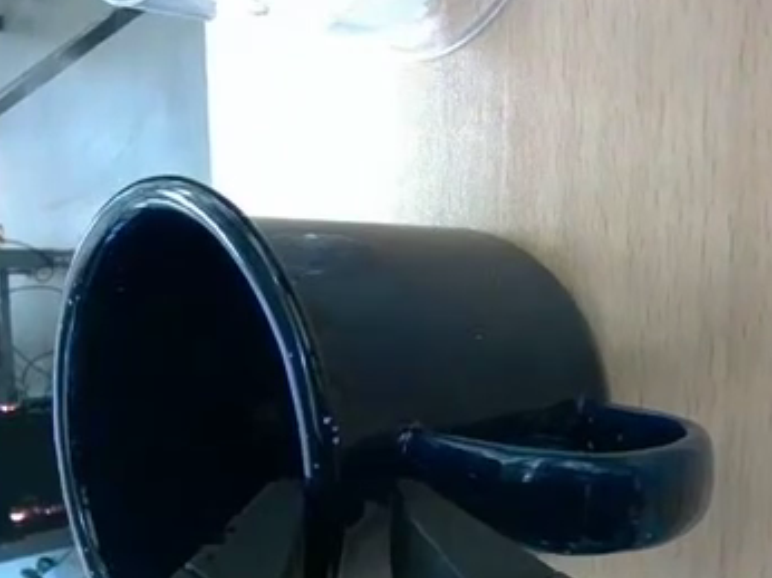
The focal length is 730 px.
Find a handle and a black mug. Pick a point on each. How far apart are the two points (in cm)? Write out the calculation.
Handle: at (583, 474), depth: about 10.0 cm
Black mug: at (329, 353), depth: about 11.3 cm
Gap across the image: about 3.9 cm
Depth gap = 11.3 - 10.0 = 1.3 cm
Straight-line distance = sqrt(gap across the image^2 + depth gap^2) = sqrt(3.9^2 + 1.3^2) = 4.1 cm
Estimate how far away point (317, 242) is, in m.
0.13
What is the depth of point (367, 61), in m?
0.19
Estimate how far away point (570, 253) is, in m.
0.15
